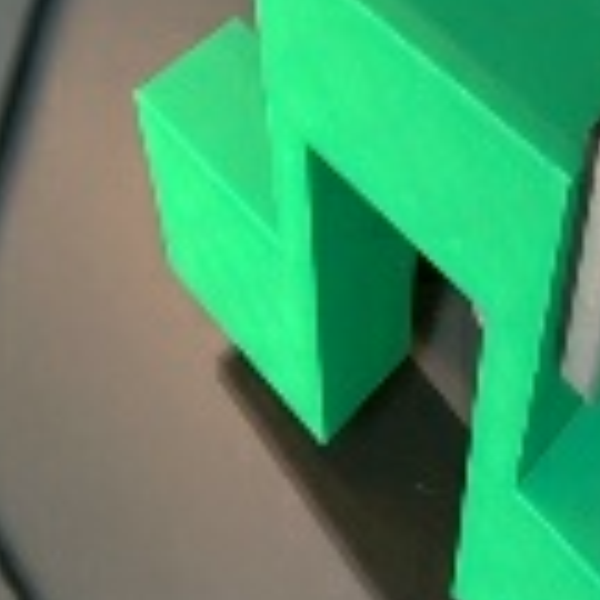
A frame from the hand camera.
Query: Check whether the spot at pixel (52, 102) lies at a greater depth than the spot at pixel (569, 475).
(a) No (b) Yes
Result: (b) Yes
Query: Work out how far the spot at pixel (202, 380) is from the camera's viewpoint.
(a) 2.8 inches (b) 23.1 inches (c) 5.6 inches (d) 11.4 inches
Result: (d) 11.4 inches
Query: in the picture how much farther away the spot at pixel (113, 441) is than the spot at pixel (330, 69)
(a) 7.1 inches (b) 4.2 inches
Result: (a) 7.1 inches
